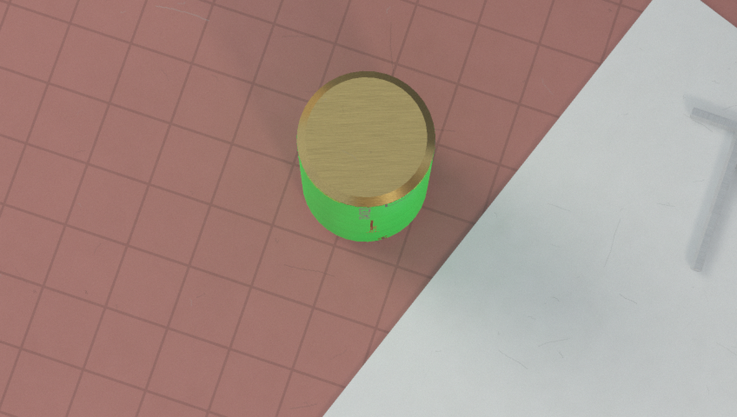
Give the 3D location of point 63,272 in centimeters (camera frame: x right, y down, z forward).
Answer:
(-16.0, 3.3, 117.8)

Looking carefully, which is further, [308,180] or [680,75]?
[680,75]

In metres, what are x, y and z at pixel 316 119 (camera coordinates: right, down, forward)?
(-0.025, -0.042, 1.067)

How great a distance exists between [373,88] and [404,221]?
0.108 meters

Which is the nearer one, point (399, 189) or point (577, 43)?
point (399, 189)

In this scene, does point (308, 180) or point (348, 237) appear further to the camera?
point (348, 237)

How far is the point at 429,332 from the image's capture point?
1172mm

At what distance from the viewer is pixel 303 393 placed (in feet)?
3.834

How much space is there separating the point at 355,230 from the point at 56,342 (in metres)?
0.170

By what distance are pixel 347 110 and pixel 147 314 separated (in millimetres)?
181

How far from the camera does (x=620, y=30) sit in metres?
1.201

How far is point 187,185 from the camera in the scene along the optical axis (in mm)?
1186

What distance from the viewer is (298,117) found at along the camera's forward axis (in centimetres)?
119.2

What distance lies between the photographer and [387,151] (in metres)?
1.065

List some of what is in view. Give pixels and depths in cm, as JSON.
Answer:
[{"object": "can", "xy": [365, 155], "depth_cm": 106.5}]

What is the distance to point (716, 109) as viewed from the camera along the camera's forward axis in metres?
1.192

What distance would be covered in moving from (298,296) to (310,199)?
0.068 m

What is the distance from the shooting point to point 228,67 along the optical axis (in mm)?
1196
